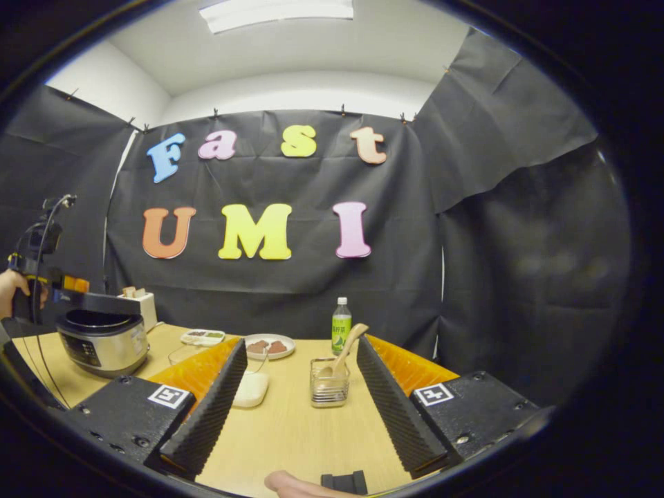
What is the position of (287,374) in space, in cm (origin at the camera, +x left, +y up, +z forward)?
(10.7, -38.4, 50.4)

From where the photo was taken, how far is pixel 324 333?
3.257 ft

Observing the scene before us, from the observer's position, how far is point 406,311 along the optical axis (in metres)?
1.004

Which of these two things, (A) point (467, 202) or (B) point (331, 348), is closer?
(B) point (331, 348)

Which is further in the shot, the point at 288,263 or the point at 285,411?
the point at 288,263

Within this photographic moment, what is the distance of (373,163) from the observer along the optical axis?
1.133 metres

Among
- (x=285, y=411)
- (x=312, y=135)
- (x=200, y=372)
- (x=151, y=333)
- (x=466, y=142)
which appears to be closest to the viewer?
(x=200, y=372)

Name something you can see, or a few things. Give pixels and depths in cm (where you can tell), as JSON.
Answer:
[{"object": "white bowl", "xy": [252, 388], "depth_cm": 37.3}, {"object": "wooden spoon", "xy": [355, 333]}, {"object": "wooden table", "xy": [290, 428]}, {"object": "cooker", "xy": [103, 343]}, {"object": "wire chopstick holder", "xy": [330, 384]}]

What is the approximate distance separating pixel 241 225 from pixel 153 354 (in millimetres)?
778

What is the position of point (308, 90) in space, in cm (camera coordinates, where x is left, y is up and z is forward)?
(11.0, 139.4, 130.3)

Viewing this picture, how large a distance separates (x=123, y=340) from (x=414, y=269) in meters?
1.143

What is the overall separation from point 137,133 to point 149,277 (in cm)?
108.3

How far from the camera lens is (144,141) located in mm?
832

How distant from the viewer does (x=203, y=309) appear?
902mm

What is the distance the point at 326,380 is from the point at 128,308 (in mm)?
512

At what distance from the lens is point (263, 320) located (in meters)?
0.974

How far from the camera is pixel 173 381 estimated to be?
0.067 metres

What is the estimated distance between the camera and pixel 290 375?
1.646ft
